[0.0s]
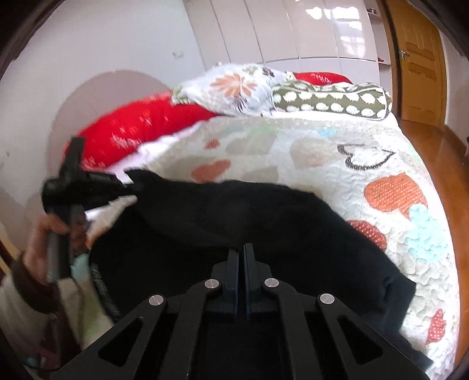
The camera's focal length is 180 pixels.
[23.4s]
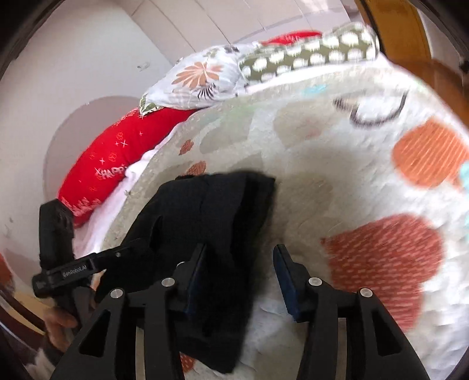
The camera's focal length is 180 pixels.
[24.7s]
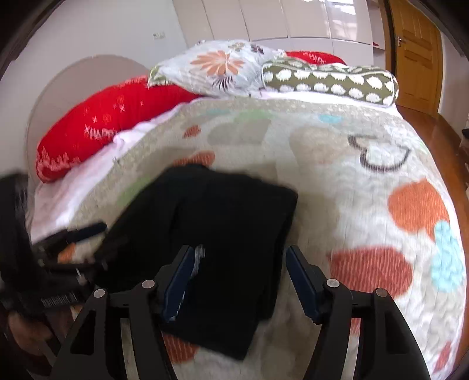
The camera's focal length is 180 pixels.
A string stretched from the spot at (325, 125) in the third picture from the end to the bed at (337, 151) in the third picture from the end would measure 17cm.
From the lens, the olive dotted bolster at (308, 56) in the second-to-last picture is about 32cm away.
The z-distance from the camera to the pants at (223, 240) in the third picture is 14cm.
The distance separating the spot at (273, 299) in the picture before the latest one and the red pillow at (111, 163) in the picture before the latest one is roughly 78cm.
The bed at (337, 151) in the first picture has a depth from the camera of 30cm.
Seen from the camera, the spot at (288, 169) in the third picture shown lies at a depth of 24cm.
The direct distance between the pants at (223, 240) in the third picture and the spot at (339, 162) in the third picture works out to 19cm.
